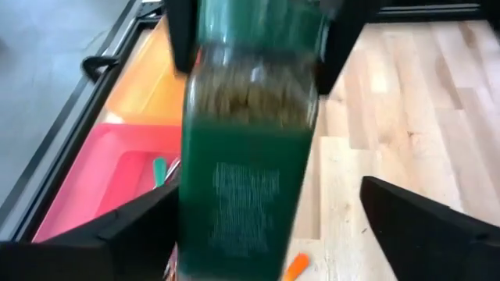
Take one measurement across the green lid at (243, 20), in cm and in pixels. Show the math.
Physical span ≈ 3.7 cm
Edges: (199, 17), (322, 28)
Apparent span = √((322 − 199)² + (28 − 17)²) = 123 px
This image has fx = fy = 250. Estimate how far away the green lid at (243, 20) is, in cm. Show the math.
Depth = focal length × physical span ÷ apparent span = 250 × 3.7 ÷ 123 = 7.5 cm
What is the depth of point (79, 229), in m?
0.063
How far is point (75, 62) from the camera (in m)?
2.053
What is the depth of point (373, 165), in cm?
36.3
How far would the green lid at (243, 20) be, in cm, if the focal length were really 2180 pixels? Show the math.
Depth = focal length × physical span ÷ apparent span = 2180 × 3.7 ÷ 123 = 65.6 cm
